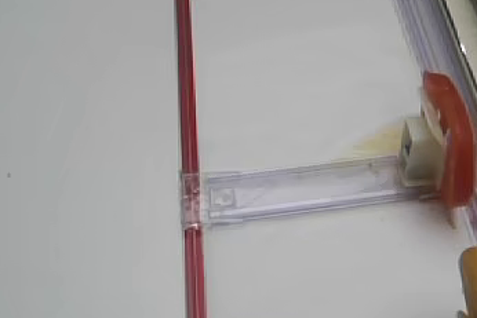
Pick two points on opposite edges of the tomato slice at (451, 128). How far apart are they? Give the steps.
Physical size ≈ 7.6 cm
Endpoints: (443, 75), (463, 205)
Size in the image = √((463 - 443)² + (205 - 75)²) = 132 px
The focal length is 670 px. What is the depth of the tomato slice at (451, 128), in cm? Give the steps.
Depth = focal length · physical size / size in the image = 670 · 7.6 / 132 = 38.6 cm
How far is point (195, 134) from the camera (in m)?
0.440
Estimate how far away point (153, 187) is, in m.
0.417
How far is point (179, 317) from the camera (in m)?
0.367
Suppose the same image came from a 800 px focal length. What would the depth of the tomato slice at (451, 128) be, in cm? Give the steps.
Depth = focal length · physical size / size in the image = 800 · 7.6 / 132 = 46.1 cm
